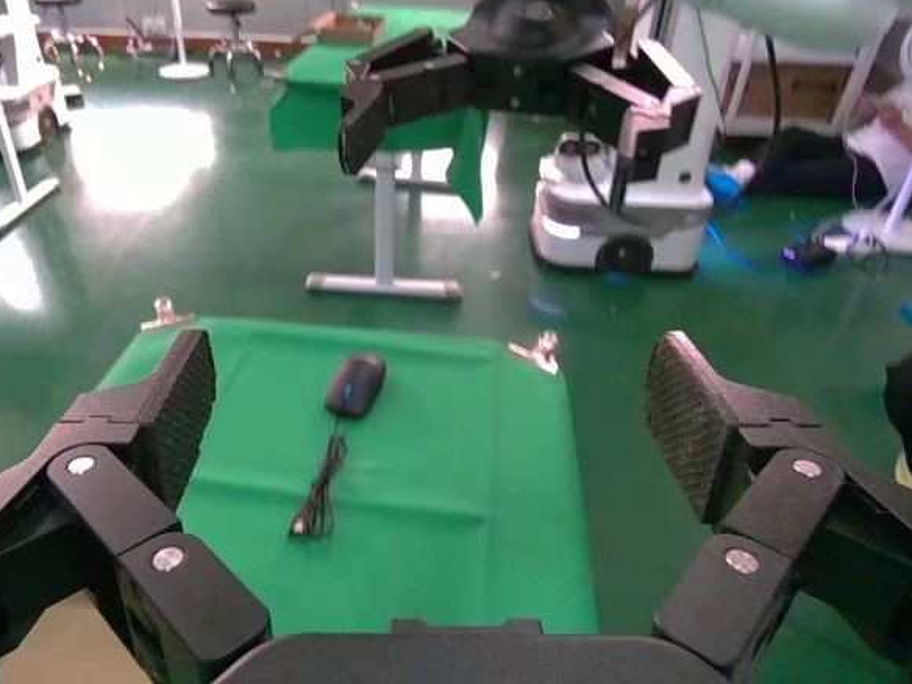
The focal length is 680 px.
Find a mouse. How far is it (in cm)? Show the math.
Position in the image: (358, 378)
Endpoints: (342, 417), (369, 354)
Size in pixels = √((369 - 342)² + (417 - 354)²) = 69 px
Real size ≈ 8.9 cm
Distance = focal length · real size / size in pixels = 680 · 8.9 / 69 = 87.7 cm
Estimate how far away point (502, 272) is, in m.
2.495
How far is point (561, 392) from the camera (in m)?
0.869
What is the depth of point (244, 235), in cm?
271.5
